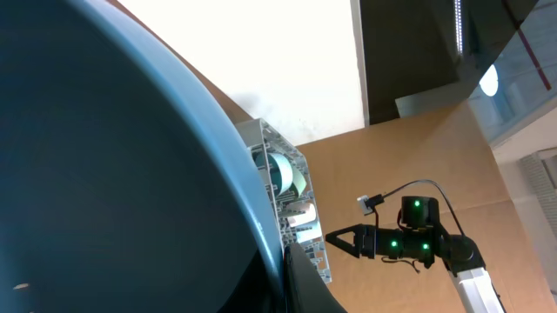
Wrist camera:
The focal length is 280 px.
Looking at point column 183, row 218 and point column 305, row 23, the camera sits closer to point column 183, row 218.
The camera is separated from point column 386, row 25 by 67 centimeters.
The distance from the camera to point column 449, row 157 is 106 centimeters.
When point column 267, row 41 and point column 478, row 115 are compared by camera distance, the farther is point column 478, row 115.
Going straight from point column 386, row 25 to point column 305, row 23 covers 23 centimeters.
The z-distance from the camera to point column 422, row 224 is 56 centimeters.
